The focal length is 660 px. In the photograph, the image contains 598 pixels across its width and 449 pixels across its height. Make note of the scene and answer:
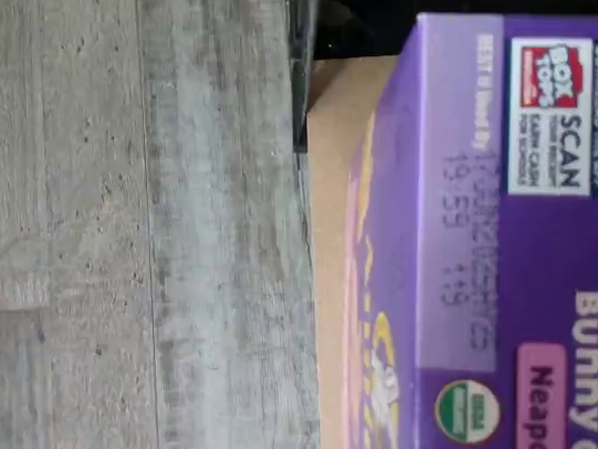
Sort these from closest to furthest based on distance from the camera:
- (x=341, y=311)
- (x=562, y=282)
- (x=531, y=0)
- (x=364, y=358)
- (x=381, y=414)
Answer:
(x=562, y=282)
(x=381, y=414)
(x=364, y=358)
(x=531, y=0)
(x=341, y=311)

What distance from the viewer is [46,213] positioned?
1.231 ft

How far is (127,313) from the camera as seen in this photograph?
0.37m

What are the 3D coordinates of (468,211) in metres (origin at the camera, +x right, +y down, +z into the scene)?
(0.027, -0.002, 0.106)

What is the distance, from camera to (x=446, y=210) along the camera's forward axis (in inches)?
4.21

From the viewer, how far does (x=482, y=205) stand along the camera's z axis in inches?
4.18

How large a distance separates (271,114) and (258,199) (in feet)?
0.16

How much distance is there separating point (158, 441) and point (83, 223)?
12.9 centimetres

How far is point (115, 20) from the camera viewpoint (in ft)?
1.25

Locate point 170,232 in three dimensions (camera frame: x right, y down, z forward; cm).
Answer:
(-7.3, 0.5, 37.7)

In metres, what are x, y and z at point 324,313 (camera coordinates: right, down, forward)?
(0.012, 0.041, 0.307)

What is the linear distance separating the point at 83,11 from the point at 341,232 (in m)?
0.20

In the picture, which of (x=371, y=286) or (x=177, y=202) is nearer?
(x=371, y=286)

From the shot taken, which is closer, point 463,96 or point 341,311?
point 463,96

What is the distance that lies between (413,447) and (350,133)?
215mm

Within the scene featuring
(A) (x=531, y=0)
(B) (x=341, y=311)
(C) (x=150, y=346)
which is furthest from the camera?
(C) (x=150, y=346)

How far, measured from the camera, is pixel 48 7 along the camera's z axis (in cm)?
38.1

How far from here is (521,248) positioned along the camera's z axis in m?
0.10

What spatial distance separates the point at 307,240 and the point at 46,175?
15.2 cm

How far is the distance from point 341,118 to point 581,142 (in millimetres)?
208

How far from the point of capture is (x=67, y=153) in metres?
0.38

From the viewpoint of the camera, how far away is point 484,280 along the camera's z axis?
10.6 cm

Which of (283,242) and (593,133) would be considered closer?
(593,133)
